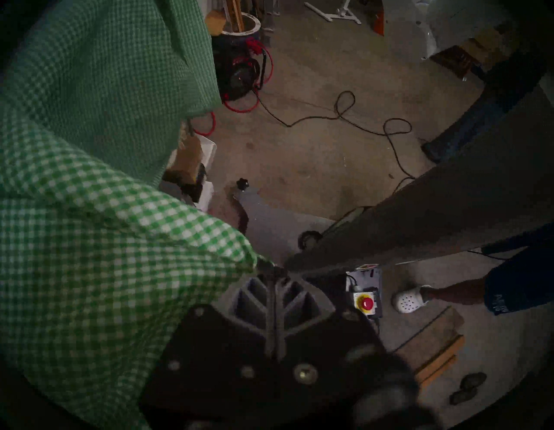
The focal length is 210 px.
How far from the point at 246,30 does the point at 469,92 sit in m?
2.777

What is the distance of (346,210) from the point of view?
1.229 meters

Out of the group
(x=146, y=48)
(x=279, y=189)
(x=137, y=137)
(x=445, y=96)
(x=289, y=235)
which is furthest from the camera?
(x=445, y=96)

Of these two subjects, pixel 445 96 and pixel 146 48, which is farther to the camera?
pixel 445 96

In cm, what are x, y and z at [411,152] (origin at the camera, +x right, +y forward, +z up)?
(102.6, 148.2, 45.7)

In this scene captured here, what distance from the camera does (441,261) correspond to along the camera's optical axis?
1232mm

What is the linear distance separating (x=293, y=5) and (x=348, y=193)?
2358mm

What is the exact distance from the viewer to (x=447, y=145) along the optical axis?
1287mm

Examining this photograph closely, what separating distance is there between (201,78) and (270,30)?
195.3 cm

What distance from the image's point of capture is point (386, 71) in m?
1.788

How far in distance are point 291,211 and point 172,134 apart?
0.802m

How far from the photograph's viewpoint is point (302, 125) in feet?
4.533

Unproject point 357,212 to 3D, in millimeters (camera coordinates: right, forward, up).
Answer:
(463, 1165, 10)

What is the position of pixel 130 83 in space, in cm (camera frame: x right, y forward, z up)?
(-16.6, 20.8, 15.0)

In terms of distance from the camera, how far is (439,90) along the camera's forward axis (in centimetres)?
188.7

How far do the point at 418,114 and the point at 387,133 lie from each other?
0.497 meters

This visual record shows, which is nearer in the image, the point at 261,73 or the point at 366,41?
the point at 261,73

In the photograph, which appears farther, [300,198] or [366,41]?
[366,41]

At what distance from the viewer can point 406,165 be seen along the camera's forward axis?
1.434m

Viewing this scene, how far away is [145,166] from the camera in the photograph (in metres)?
0.296

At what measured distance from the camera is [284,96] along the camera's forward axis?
4.732 ft

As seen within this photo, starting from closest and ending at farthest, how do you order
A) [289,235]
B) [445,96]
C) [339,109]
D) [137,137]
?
[137,137]
[289,235]
[339,109]
[445,96]

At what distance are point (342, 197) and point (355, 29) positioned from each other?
84.38 inches
